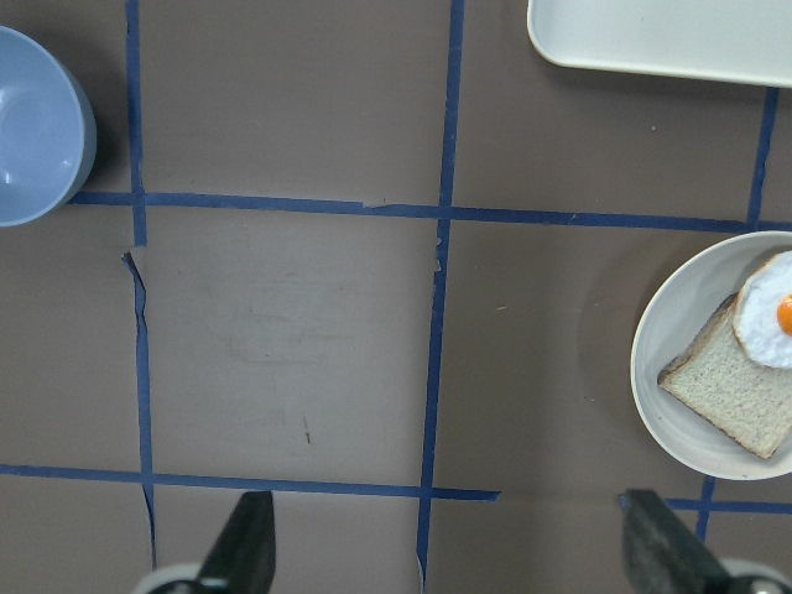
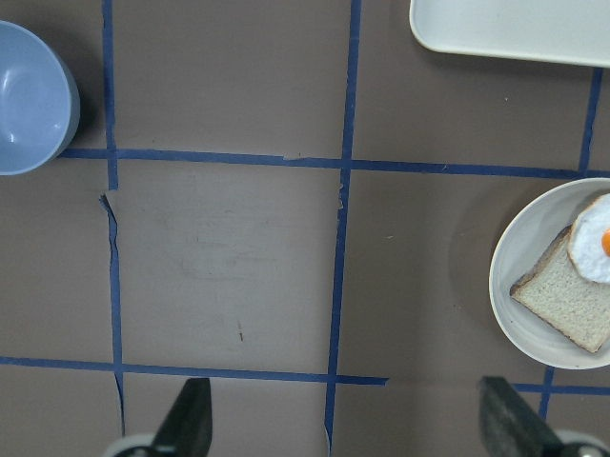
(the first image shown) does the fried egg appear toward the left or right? Right
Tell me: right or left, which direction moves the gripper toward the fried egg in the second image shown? Right
